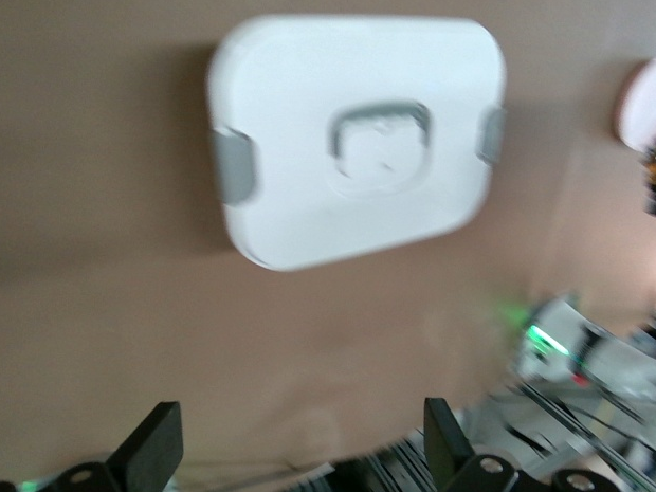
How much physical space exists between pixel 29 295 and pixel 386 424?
72.3 centimetres

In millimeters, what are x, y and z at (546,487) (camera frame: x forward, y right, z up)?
(100, 55, -60)

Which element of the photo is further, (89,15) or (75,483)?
(89,15)

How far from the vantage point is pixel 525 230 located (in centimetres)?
83.4

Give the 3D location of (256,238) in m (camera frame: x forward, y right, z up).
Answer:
(0.406, -0.070, 0.007)

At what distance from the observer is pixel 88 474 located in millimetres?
103

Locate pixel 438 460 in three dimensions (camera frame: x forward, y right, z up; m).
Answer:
(0.126, 0.035, -0.067)

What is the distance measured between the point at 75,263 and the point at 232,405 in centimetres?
34.3

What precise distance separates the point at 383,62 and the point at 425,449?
34.7 centimetres

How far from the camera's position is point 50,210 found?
17.69 inches

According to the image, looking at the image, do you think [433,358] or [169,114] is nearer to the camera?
[169,114]

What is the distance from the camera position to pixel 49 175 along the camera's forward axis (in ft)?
1.430

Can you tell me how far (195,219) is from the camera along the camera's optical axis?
52.6cm

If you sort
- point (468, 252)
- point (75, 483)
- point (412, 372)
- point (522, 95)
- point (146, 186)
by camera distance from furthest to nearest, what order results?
point (412, 372) → point (468, 252) → point (522, 95) → point (146, 186) → point (75, 483)

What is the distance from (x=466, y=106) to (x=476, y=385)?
2.534 feet

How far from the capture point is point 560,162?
2.621ft

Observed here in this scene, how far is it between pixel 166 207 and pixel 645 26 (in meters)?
0.896

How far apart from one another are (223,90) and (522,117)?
568 millimetres

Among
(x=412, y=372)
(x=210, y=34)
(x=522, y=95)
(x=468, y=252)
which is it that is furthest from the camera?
(x=412, y=372)

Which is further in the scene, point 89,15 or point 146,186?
point 146,186

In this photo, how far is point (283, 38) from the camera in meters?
0.338

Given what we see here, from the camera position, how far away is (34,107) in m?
0.409

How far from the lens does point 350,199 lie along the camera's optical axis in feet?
1.439
